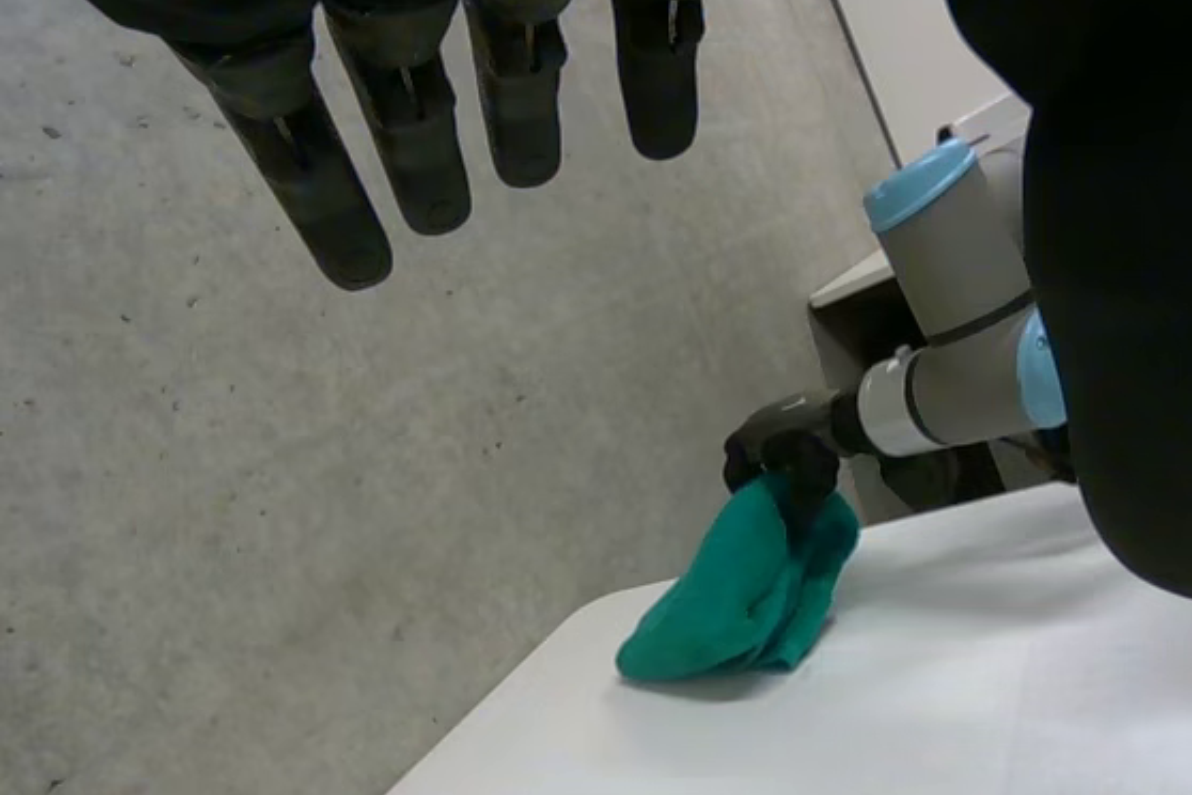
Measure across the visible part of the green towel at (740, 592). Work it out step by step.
Physical size ≈ 10.6 cm
Endpoints: (694, 558), (813, 646)
Size in the image = √((813 − 694)² + (646 − 558)²) = 148 px
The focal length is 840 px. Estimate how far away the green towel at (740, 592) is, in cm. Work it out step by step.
Depth = focal length × physical size / size in the image = 840 × 10.6 / 148 = 60.2 cm
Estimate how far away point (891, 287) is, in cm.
178.4
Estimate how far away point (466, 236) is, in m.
0.99
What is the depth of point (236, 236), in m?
0.75
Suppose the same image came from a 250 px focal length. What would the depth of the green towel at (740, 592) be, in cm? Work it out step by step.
Depth = focal length × physical size / size in the image = 250 × 10.6 / 148 = 17.9 cm
